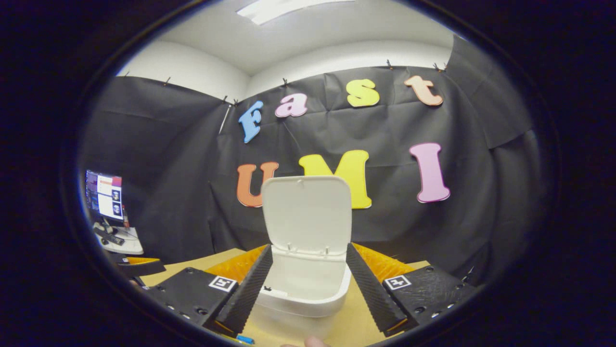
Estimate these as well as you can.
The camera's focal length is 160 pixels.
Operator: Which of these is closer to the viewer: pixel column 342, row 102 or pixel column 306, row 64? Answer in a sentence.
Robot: Of pixel column 306, row 64 and pixel column 342, row 102, the one nearer the lens is pixel column 342, row 102.
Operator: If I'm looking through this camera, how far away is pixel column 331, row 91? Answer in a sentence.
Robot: The estimated depth of pixel column 331, row 91 from the camera is 80.3 centimeters.
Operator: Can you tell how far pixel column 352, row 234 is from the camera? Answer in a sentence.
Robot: Pixel column 352, row 234 has a depth from the camera of 63.7 centimeters.
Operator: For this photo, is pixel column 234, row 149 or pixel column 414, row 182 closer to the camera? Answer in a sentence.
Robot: Between pixel column 234, row 149 and pixel column 414, row 182, the lens is nearest to pixel column 414, row 182.
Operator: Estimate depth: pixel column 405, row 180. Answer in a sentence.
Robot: The camera sees pixel column 405, row 180 at a depth of 57.1 centimeters.
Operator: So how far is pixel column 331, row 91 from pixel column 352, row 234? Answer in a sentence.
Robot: As the crow flies, pixel column 331, row 91 to pixel column 352, row 234 is 92.2 centimeters.
